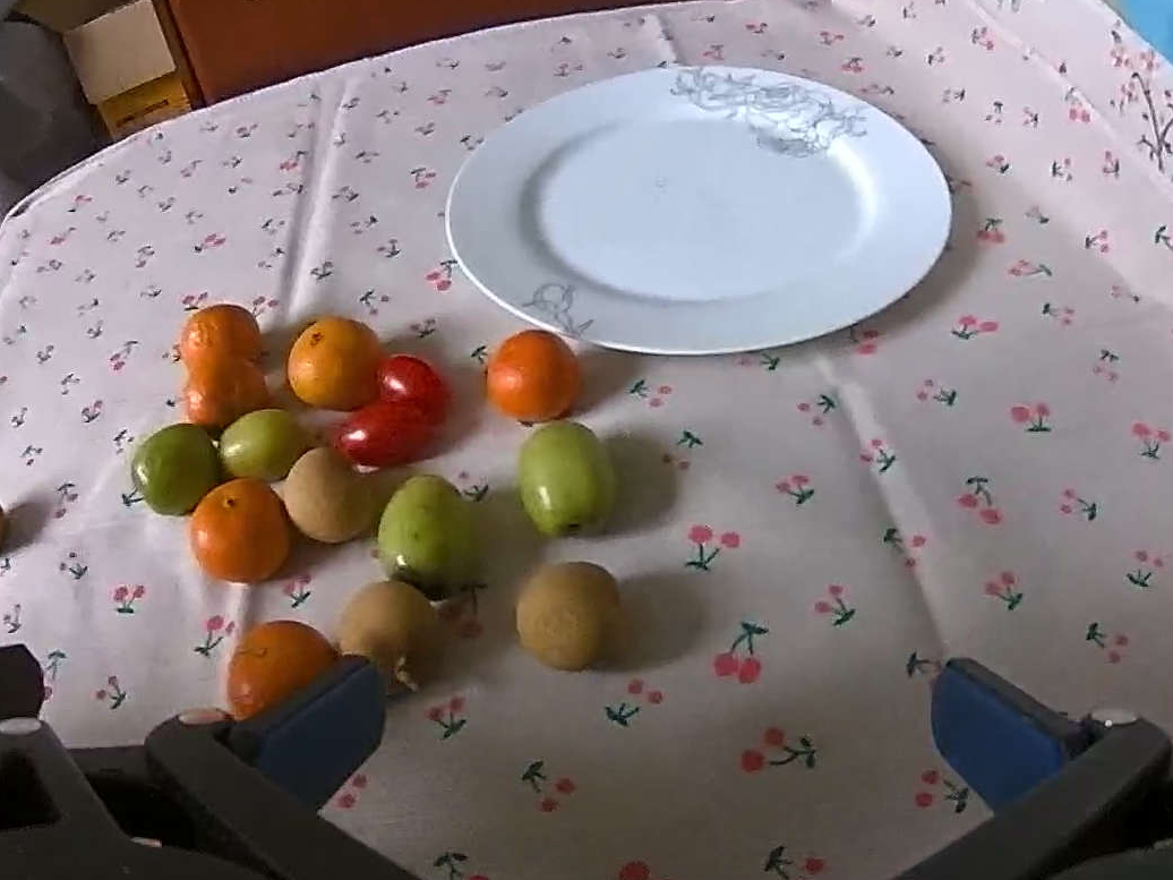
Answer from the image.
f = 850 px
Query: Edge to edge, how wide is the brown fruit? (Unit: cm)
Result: 2.7
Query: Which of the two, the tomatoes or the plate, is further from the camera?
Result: plate
